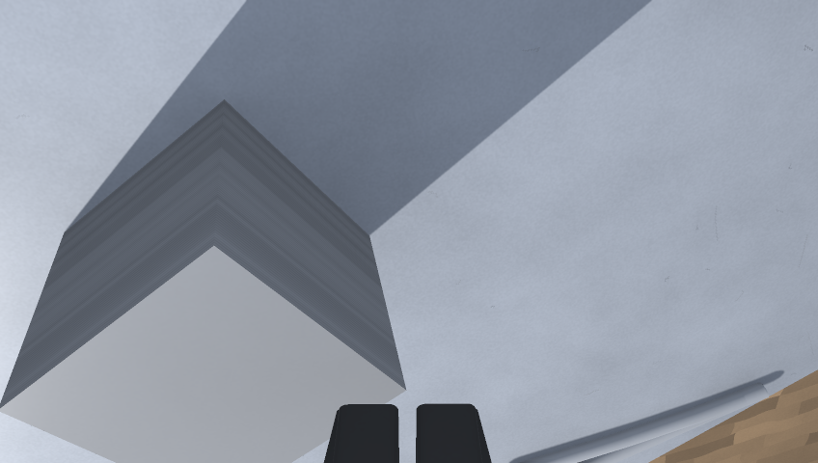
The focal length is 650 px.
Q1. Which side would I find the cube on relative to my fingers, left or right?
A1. Left.

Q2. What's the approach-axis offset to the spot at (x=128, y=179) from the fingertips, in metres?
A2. Approx. 0.050 m.

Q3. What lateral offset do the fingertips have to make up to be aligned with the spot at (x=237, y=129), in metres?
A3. 0.033 m to the left.

